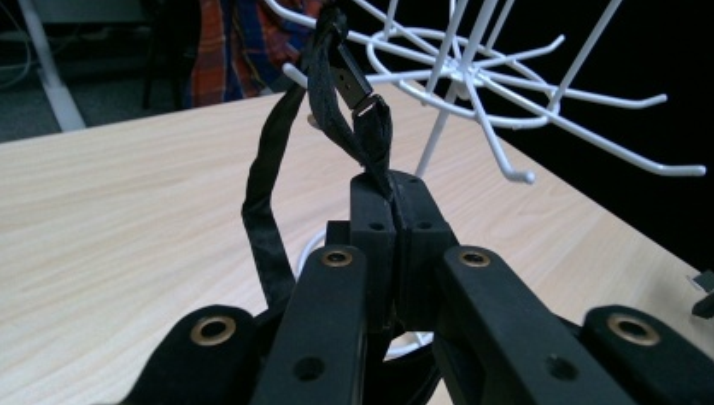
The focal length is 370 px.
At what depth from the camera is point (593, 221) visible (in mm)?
497

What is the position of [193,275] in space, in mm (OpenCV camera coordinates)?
(-133, 60, 302)

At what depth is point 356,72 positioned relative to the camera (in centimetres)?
11.5

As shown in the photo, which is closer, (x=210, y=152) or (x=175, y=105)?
(x=210, y=152)

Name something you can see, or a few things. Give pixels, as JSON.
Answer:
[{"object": "strap", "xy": [354, 108]}]

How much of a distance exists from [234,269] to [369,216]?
25.3cm

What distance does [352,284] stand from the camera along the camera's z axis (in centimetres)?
6.9

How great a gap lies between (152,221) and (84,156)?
116mm

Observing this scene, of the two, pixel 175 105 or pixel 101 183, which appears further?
pixel 175 105

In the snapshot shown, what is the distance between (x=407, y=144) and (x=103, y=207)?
14.50 inches

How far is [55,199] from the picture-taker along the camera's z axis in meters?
0.324

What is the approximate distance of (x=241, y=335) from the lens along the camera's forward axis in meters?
0.061

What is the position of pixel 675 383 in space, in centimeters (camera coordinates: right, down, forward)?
(4.3, 2.5, 5.0)

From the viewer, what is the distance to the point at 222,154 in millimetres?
419

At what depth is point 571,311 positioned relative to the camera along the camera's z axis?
1.209 feet

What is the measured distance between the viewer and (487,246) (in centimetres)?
40.8

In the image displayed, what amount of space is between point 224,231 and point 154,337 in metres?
0.108
